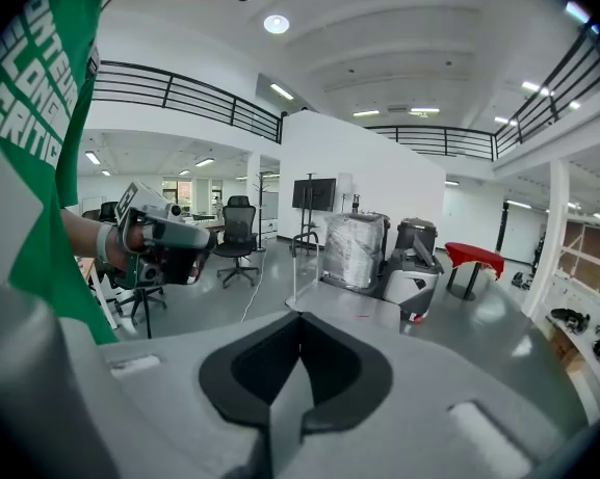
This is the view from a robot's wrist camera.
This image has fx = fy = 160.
The depth of the point at x=417, y=220 is 2.10 metres.
The depth of the point at x=179, y=286 is 1.84 metres.
The depth of the point at x=200, y=281 is 2.06 metres.
The depth of the point at x=229, y=202 is 2.26 metres.
The depth of the point at x=266, y=174 is 6.62 metres.
